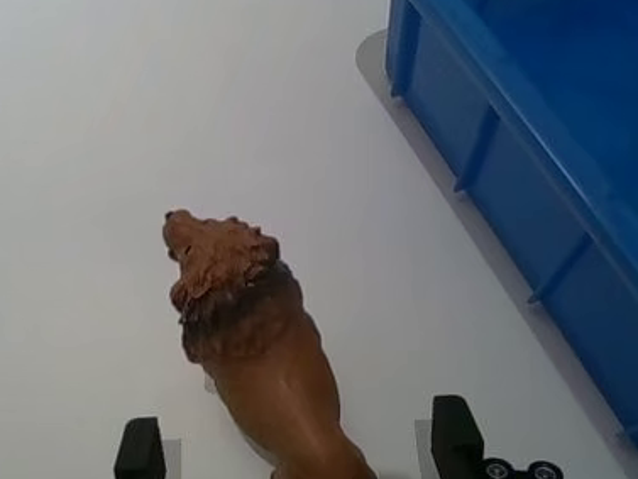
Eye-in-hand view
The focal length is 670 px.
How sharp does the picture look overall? Slightly soft and low-resolution
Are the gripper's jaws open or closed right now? The gripper is open, with its two dark fingertips spread well apart.
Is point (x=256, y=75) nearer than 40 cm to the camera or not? Yes.
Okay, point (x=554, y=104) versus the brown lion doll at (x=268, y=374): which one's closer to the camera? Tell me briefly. Closer: the brown lion doll at (x=268, y=374)
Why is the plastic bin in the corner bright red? The bin in the corner is actually blue, not red.
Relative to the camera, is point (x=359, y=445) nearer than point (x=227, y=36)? Yes.
